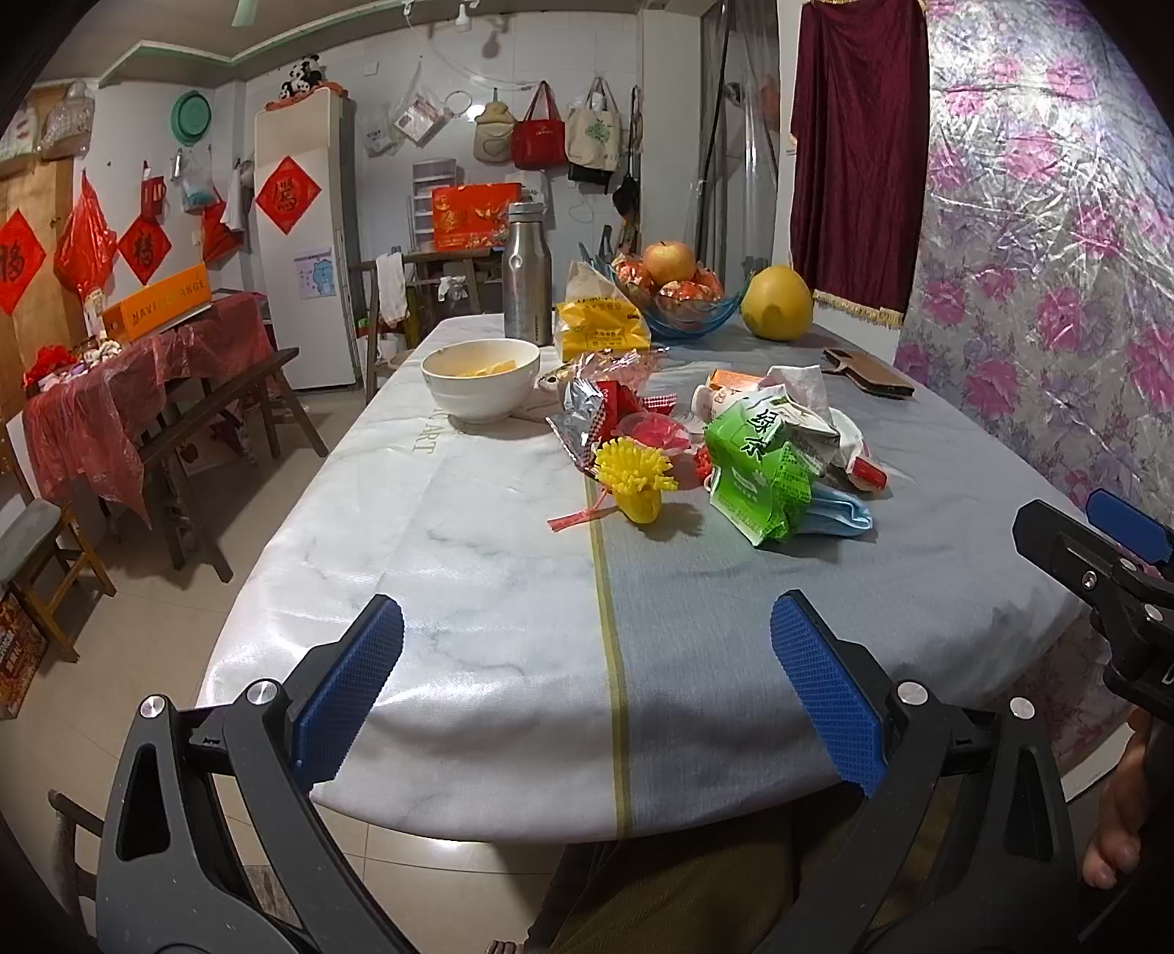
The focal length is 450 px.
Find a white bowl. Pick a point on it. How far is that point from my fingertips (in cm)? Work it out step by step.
Where the fingertips would meet: pixel (586, 592), depth ~ 13.1 cm
White bowl: pixel (495, 395), depth ~ 39.0 cm
Forward = object depth - fingertip depth = 39.0 - 13.1 = 25.9 cm
Right of the fingertips ~ -8.1 cm
Down from the fingertips ~ -10.4 cm
Straight-line distance = sqrt(forward**2 + right**2 + down**2) = sqrt(25.9**2 + (-8.1)**2 + (-10.4)**2) = 29.1 cm
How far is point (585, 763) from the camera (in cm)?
17.2
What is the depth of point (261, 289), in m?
2.082
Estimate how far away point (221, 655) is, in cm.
18.1
